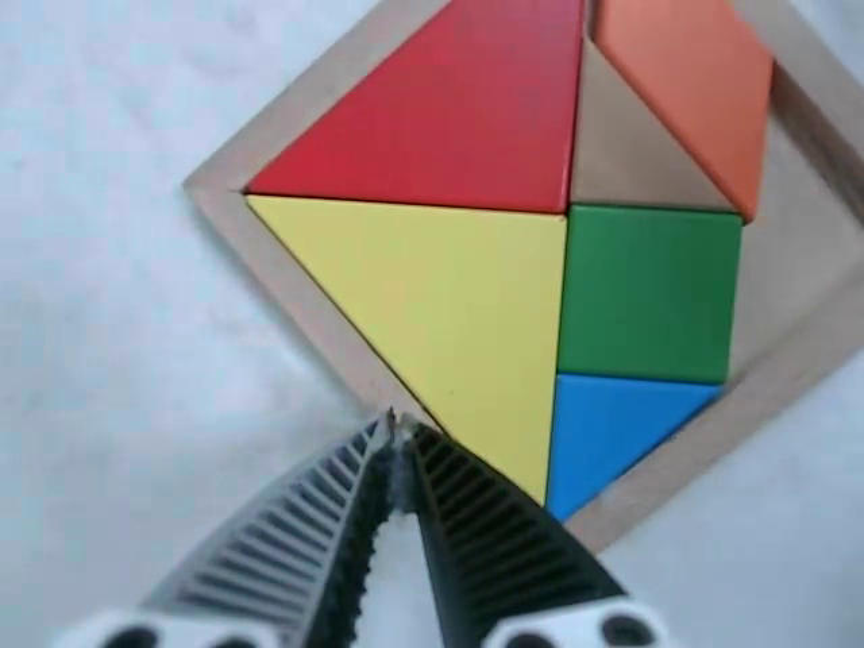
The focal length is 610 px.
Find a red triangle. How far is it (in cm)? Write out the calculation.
Position in the image: (461, 122)
Endpoints: (409, 203), (420, 30)
Apparent size = √((420 - 409)² + (203 - 30)²) = 173 px
Real size ≈ 3.3 cm
Depth = focal length · real size / apparent size = 610 · 3.3 / 173 = 11.6 cm
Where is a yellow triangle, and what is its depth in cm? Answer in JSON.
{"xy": [451, 290], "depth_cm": 12.1}
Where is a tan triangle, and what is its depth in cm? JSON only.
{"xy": [628, 162], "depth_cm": 11.7}
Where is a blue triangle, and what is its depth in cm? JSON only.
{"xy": [610, 421], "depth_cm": 12.0}
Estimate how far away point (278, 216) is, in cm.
12.2
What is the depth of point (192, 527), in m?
0.138
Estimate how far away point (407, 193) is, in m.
0.121
